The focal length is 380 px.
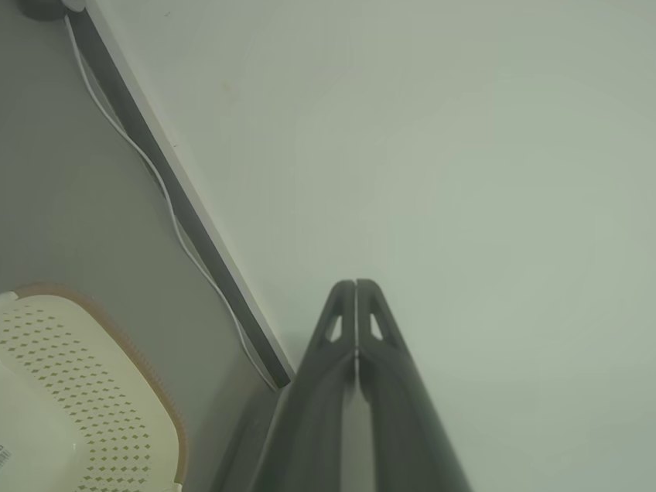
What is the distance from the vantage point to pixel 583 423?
841 mm

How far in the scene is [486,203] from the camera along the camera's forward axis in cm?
61.9

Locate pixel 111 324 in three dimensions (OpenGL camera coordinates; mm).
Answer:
(-226, -82, -418)

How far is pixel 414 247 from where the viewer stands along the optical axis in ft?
2.286

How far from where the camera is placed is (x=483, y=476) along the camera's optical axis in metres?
1.050

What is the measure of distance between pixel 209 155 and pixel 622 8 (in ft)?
2.132

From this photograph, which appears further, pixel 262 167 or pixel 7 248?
pixel 262 167

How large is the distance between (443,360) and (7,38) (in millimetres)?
921

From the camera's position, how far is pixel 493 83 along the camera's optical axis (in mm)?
518

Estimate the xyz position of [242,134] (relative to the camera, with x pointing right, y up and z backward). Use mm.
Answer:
(-143, 187, -654)

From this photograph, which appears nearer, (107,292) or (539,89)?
(539,89)

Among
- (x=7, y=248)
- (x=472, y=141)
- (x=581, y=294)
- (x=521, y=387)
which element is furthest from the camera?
(x=521, y=387)

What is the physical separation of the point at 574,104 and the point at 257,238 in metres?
0.584

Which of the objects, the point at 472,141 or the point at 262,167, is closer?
the point at 472,141

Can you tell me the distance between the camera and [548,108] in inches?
20.34

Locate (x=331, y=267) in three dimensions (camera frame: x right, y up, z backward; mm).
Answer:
(8, -43, -768)

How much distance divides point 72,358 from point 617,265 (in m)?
0.807

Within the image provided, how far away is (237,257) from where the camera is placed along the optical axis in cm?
81.0

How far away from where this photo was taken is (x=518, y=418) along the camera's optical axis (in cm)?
88.6

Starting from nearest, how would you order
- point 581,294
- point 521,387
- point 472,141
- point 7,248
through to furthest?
point 7,248, point 472,141, point 581,294, point 521,387

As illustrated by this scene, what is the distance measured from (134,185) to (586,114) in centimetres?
72.2

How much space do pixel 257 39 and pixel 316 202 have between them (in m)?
0.275

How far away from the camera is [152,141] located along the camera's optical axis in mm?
693
